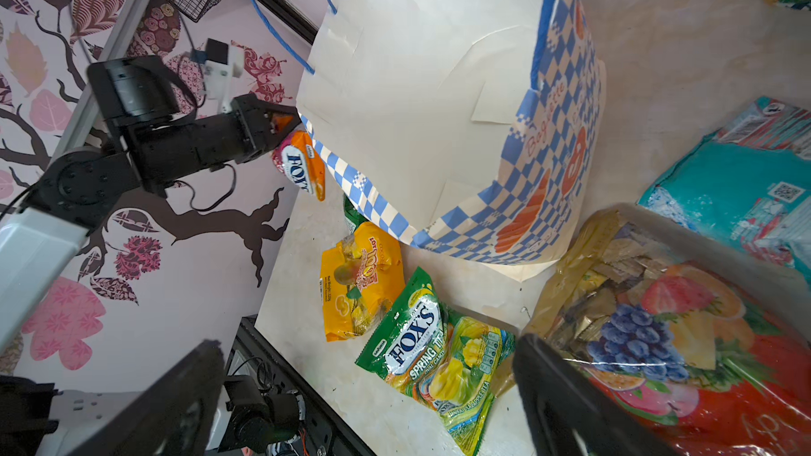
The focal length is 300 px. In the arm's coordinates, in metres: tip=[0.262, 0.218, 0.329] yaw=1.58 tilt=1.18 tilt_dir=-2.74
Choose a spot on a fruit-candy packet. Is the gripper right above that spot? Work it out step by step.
Fruit-candy packet: at (360, 267)
Spot straight below the gripper: (597, 380)
Offset right in the picture ≈ -0.256 m
Offset up in the picture ≈ 0.139 m
Picture right, in the arm's axes = (cos(yaw), sin(yaw)) = (cos(1.58), sin(1.58)) = (-0.009, 1.000)
Picture up, in the arm's axes = (-sin(yaw), cos(yaw)) = (-1.000, -0.009)
Move = offset right × picture right + offset up × picture up = -0.256 × (-0.009, 1.000) + 0.139 × (-1.000, -0.009) = (-0.137, -0.257) m
Goal = tip + move = (0.262, 0.218) + (-0.137, -0.257) = (0.125, -0.039) m
Length of the move = √((-0.137)² + (-0.257)²) = 0.291 m
Lined up (within 0.02 m)? 0.291 ≥ 0.02, so no
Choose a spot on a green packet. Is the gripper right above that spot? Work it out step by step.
Green packet: at (435, 353)
Spot straight below the gripper: (597, 380)
Offset right in the picture ≈ -0.159 m
Offset up in the picture ≈ 0.026 m
Picture right, in the arm's axes = (cos(yaw), sin(yaw)) = (cos(1.58), sin(1.58)) = (-0.009, 1.000)
Picture up, in the arm's axes = (-sin(yaw), cos(yaw)) = (-1.000, -0.009)
Move = offset right × picture right + offset up × picture up = -0.159 × (-0.009, 1.000) + 0.026 × (-1.000, -0.009) = (-0.025, -0.159) m
Goal = tip + move = (0.262, 0.218) + (-0.025, -0.159) = (0.237, 0.059) m
Length of the move = √((-0.025)² + (-0.159)²) = 0.161 m
Lined up (within 0.02 m)? 0.161 ≥ 0.02, so no
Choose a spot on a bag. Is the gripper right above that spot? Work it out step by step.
Bag: at (450, 99)
Spot straight below the gripper: (597, 380)
Offset right in the picture ≈ -0.069 m
Offset up in the picture ≈ 0.356 m
Picture right, in the arm's axes = (cos(yaw), sin(yaw)) = (cos(1.58), sin(1.58)) = (-0.009, 1.000)
Picture up, in the arm's axes = (-sin(yaw), cos(yaw)) = (-1.000, -0.009)
Move = offset right × picture right + offset up × picture up = -0.069 × (-0.009, 1.000) + 0.356 × (-1.000, -0.009) = (-0.355, -0.072) m
Goal = tip + move = (0.262, 0.218) + (-0.355, -0.072) = (-0.093, 0.146) m
Length of the move = √((-0.355)² + (-0.072)²) = 0.362 m
Lined up (within 0.02 m)? 0.362 ≥ 0.02, so no
